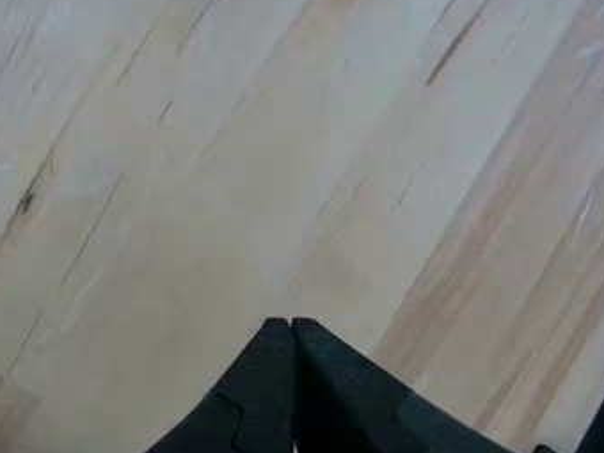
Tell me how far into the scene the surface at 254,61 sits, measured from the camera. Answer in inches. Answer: 7.4 in
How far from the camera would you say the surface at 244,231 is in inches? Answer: 7.5 in
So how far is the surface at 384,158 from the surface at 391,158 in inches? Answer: 0.1 in
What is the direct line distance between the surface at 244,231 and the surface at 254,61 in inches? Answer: 2.2 in
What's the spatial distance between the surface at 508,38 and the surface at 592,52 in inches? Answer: 1.5 in
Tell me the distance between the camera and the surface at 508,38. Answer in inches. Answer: 8.8 in
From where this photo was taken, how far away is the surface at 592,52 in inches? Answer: 9.4 in
